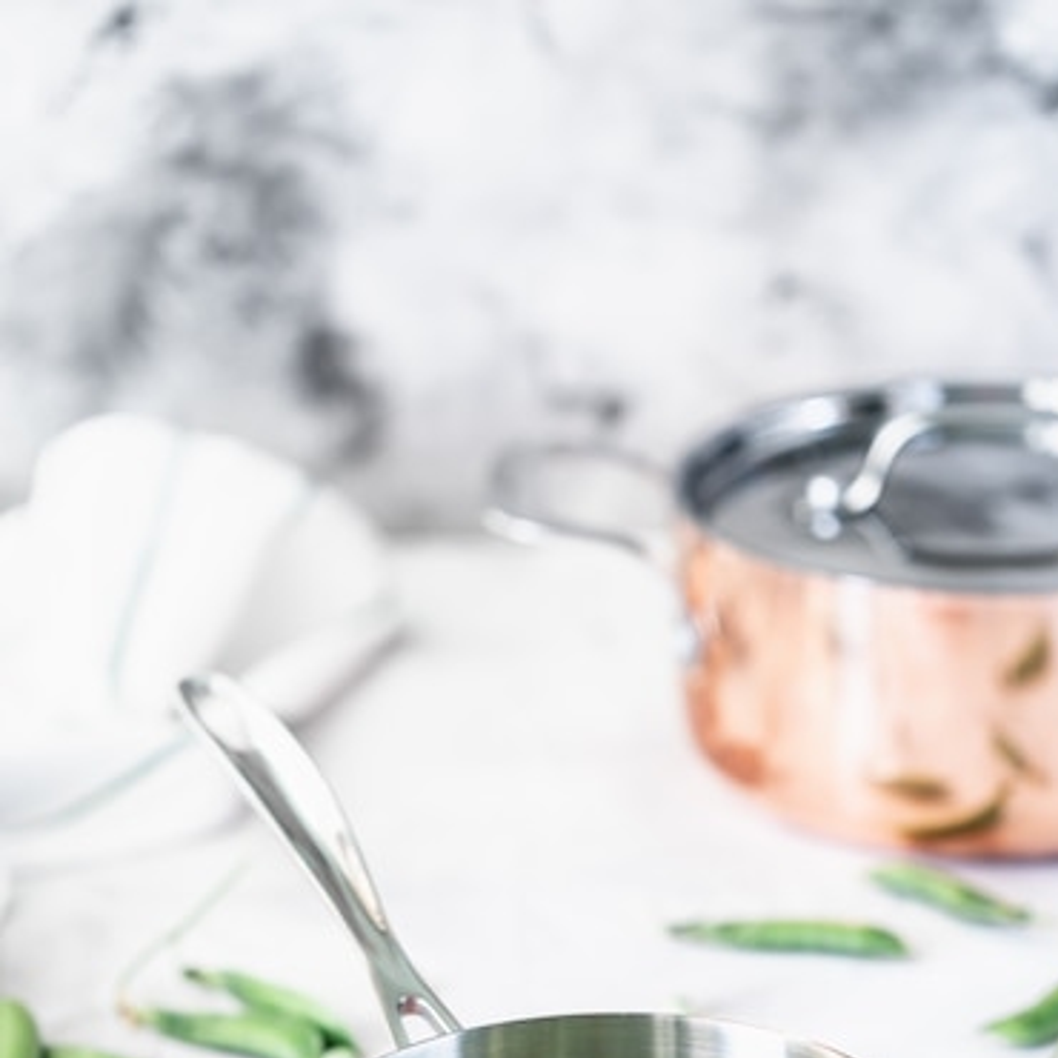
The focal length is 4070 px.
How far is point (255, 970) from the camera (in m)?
1.220
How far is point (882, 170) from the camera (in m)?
1.503
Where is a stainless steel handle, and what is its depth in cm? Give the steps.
Position in the image: (313, 836)
Opposite edges: (210, 673), (438, 1033)
Size in the image = √((438 - 210)² + (1033 - 673)²) = 426 px
Actual size ≈ 11.9 cm
Depth = focal length · actual size / size in the image = 4070 · 11.9 / 426 = 113.7 cm
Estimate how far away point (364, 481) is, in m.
1.581
